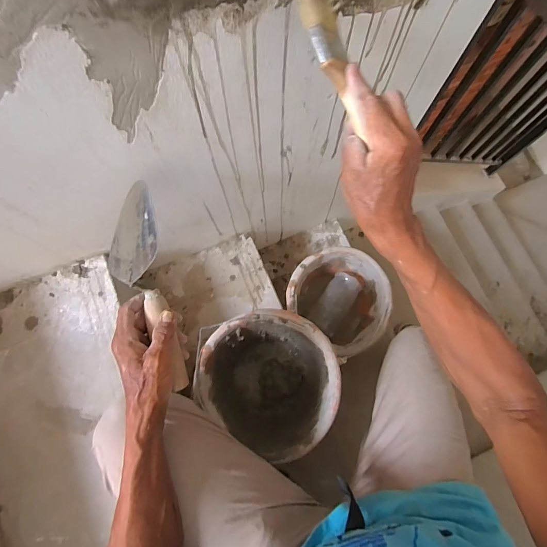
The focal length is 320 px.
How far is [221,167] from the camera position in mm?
510

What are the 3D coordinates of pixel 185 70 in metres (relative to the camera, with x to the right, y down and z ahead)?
(-0.091, -0.209, 0.337)

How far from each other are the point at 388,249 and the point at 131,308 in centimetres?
30.5

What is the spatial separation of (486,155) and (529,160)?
123.8 centimetres

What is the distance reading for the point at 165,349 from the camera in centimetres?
37.1

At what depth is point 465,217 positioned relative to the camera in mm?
1490

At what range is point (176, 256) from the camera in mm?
739

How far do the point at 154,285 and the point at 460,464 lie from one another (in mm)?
681

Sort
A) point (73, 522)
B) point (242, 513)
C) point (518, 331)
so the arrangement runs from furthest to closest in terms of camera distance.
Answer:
point (518, 331) → point (73, 522) → point (242, 513)

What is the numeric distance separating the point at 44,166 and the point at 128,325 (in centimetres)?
20.8

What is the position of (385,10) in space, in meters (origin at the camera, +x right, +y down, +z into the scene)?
(0.128, -0.298, 0.370)

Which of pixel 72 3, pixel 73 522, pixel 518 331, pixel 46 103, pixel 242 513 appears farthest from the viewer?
pixel 518 331

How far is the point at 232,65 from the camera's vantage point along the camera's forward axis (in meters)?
0.355

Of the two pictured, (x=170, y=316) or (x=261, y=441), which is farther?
(x=261, y=441)

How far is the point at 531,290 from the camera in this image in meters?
1.576

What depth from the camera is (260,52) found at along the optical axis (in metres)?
0.353

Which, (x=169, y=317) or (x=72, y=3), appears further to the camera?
(x=169, y=317)

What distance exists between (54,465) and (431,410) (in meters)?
0.610

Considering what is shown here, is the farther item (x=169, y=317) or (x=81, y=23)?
(x=169, y=317)

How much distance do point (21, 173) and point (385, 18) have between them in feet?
1.505

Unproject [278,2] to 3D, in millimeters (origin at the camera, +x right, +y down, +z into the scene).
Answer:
(5, -258, 313)

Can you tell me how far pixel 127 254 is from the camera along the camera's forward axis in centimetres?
39.9

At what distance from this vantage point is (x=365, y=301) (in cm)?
83.0
